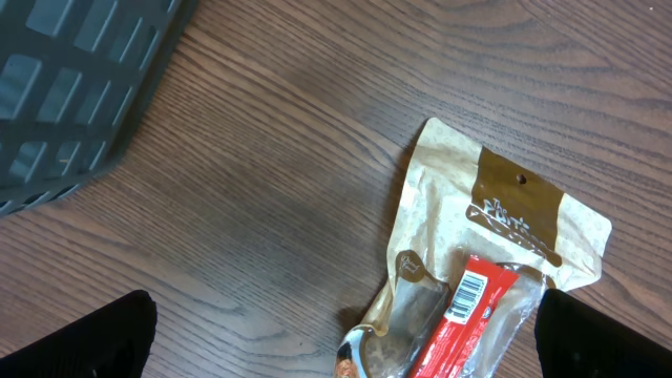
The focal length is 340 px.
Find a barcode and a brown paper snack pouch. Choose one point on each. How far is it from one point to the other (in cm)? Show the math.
Barcode: pixel (467, 295), depth ≈ 20.4 cm
Brown paper snack pouch: pixel (481, 209), depth ≈ 21.2 cm
Gap in the image plane ≈ 5.2 cm
Depth gap = 21.2 − 20.4 = 0.8 cm
Straight-line distance = √(gap in the image plane² + depth gap²) = √(5.2² + 0.8²) = 5.3 cm
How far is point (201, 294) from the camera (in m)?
0.258
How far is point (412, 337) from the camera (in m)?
0.235
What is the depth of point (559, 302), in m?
0.082
